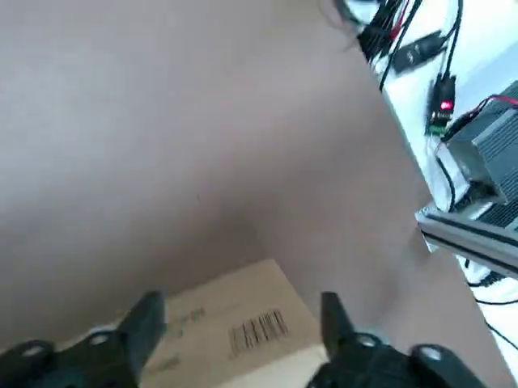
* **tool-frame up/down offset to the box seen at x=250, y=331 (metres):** down 0.096
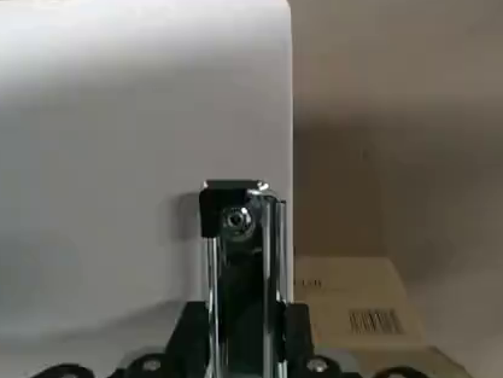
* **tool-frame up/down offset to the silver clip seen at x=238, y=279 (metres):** up 0.020
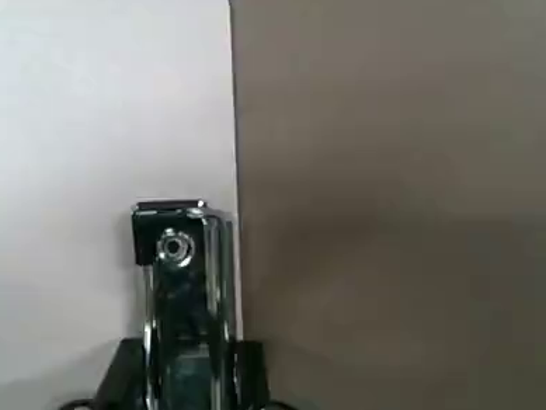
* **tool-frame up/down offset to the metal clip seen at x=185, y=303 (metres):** up 0.023
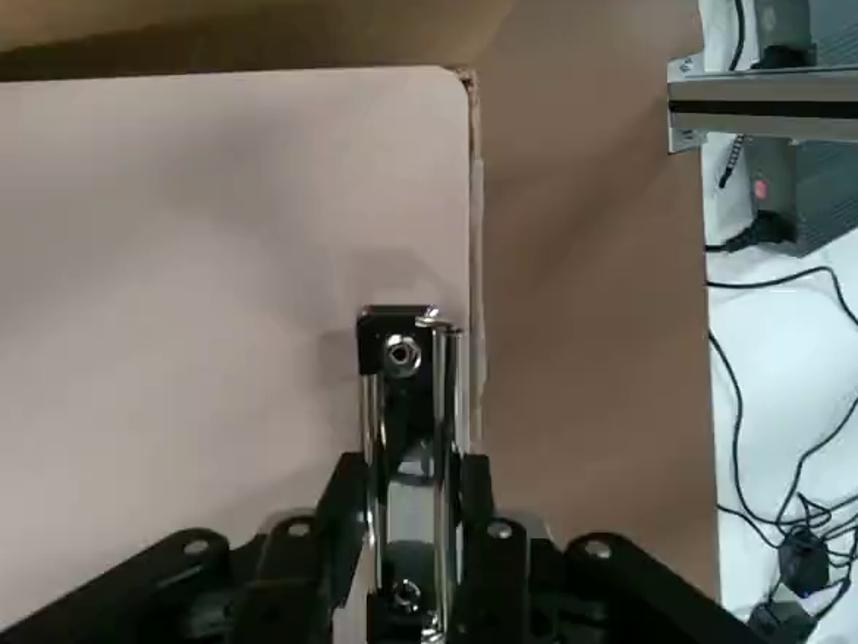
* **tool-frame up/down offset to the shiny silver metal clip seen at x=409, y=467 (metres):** up 0.010
